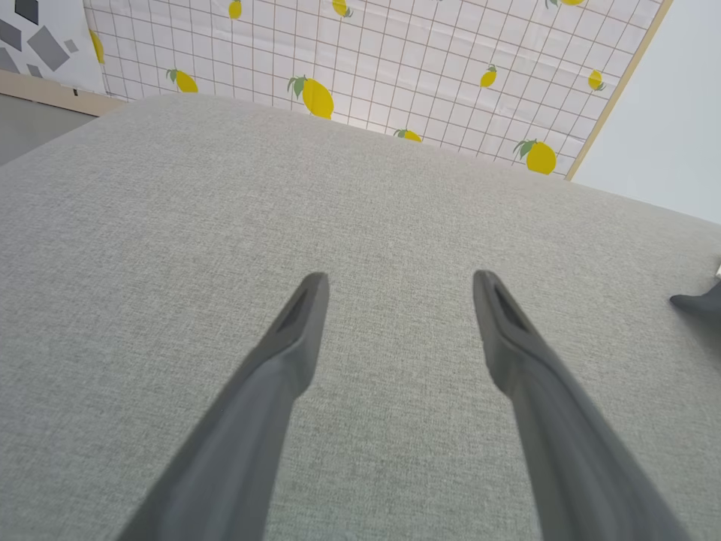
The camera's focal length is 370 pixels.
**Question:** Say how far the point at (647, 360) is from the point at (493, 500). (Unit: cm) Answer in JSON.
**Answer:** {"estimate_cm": 14.6}

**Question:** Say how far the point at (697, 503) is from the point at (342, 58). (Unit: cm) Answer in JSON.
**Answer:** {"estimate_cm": 90.6}

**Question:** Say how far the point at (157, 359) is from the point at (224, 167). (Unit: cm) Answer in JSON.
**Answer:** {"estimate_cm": 17.6}

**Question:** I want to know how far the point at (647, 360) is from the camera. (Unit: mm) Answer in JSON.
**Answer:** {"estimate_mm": 221}

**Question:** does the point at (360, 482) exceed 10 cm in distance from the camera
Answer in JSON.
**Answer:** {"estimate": true}

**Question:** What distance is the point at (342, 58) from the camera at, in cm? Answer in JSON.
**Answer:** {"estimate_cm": 81.2}

